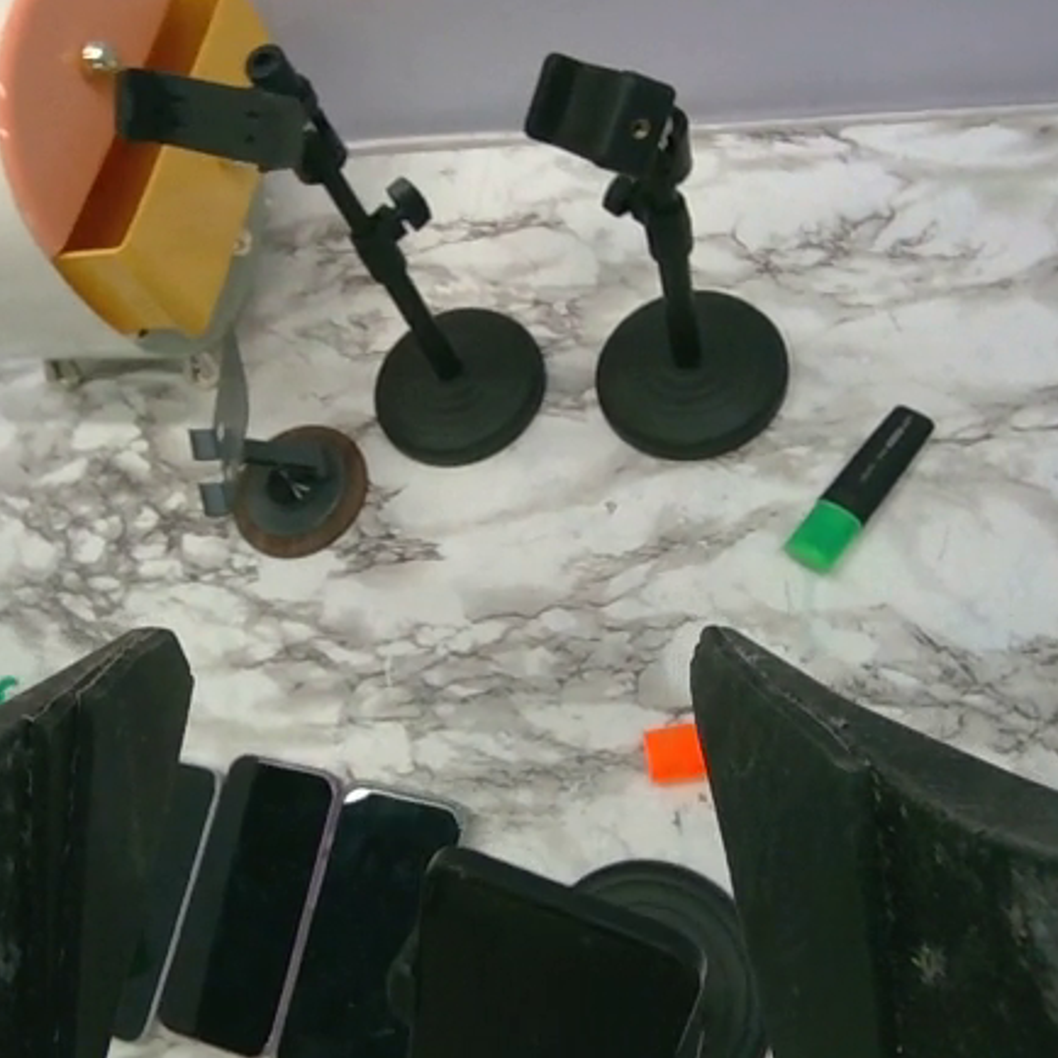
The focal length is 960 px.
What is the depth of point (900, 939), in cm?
7.6
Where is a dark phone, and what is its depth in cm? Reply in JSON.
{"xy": [196, 786], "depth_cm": 54.6}
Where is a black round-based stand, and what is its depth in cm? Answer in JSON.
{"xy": [459, 420], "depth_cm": 59.1}
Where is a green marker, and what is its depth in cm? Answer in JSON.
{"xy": [888, 452], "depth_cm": 50.7}
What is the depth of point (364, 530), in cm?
59.8
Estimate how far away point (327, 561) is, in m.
0.596
